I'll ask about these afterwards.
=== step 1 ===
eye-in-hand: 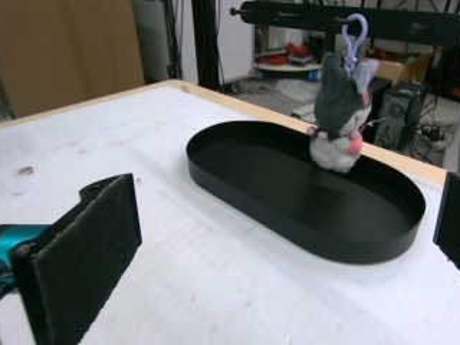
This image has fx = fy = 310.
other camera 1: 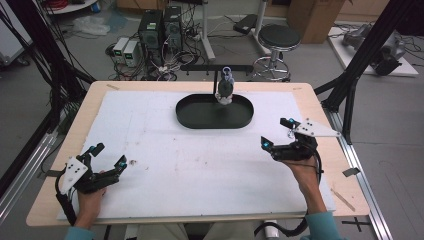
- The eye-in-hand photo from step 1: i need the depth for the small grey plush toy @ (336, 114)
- 12.7 in
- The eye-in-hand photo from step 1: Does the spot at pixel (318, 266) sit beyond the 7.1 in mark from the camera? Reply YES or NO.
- YES
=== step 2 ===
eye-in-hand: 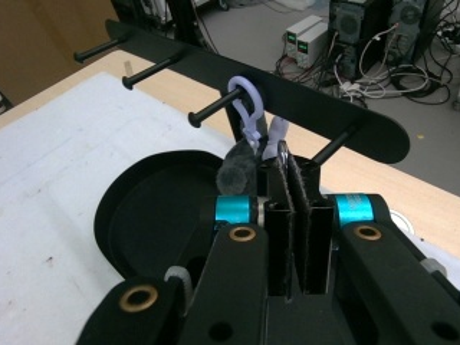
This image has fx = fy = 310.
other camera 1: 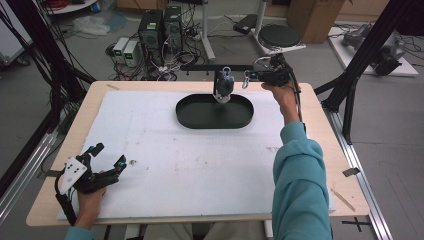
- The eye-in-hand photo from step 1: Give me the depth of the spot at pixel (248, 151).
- 17.7 in
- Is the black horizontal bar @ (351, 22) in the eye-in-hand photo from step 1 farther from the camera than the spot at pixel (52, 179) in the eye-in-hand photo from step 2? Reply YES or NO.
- NO
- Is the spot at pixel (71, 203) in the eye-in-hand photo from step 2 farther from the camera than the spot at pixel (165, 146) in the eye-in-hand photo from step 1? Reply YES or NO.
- NO
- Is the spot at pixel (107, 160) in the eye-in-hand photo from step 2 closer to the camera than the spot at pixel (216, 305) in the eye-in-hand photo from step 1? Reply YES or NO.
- NO
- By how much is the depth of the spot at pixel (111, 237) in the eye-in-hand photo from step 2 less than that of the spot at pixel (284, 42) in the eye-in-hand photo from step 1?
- 113.5 in
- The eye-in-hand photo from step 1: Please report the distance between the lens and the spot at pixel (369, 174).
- 14.7 in
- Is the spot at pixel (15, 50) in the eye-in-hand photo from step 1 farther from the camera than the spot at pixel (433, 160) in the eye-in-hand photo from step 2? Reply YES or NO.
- YES
